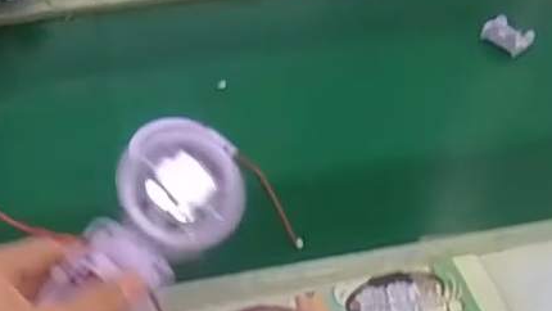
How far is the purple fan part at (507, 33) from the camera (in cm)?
66.4
